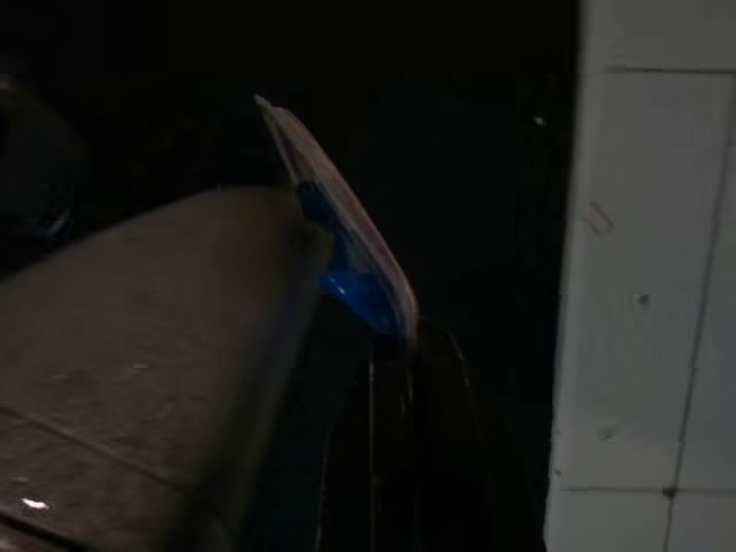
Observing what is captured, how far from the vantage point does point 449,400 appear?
0.072 metres

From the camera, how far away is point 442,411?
7.1 centimetres
